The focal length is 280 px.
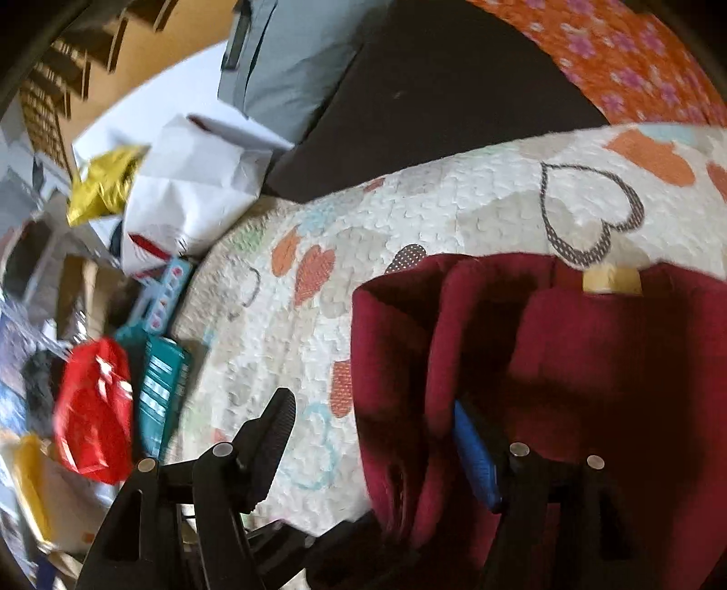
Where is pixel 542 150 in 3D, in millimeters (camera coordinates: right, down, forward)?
(194, -188, 218)

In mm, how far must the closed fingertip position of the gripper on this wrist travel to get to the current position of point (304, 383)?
208

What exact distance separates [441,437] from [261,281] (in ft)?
1.483

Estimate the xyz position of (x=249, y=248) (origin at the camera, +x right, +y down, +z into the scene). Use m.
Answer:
(-0.272, -0.172, 0.600)

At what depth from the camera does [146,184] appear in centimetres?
43.6

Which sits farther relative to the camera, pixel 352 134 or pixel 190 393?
pixel 190 393

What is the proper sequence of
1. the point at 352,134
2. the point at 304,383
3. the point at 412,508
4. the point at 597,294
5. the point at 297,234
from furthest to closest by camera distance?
the point at 297,234, the point at 352,134, the point at 304,383, the point at 597,294, the point at 412,508

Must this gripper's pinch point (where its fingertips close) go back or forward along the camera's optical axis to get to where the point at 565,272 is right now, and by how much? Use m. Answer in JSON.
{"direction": "forward", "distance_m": 0.027}

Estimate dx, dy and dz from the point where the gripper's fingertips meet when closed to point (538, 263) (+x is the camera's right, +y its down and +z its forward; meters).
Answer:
(0.116, -0.076, 0.032)

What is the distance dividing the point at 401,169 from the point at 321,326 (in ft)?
0.912

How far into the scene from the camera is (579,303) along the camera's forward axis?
13.0cm

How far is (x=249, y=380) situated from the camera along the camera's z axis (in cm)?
38.6

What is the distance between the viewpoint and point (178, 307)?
582 mm

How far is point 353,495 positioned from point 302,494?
0.229ft

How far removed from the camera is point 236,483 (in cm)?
6.5

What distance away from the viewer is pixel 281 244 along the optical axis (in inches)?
19.40

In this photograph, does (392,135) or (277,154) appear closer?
(392,135)

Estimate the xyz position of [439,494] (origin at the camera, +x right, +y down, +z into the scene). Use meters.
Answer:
(0.032, 0.076, 0.104)

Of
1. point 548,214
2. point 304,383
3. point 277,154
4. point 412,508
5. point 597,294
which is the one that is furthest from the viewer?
point 277,154

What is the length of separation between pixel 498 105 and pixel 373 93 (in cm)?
16.8

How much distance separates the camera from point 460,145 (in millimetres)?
315

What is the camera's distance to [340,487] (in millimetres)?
227

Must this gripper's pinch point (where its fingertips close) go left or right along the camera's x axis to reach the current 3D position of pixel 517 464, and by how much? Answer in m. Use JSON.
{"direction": "right", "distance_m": 0.043}

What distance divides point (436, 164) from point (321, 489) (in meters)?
0.414

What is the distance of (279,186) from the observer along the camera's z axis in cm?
55.6

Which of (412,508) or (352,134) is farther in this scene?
(352,134)
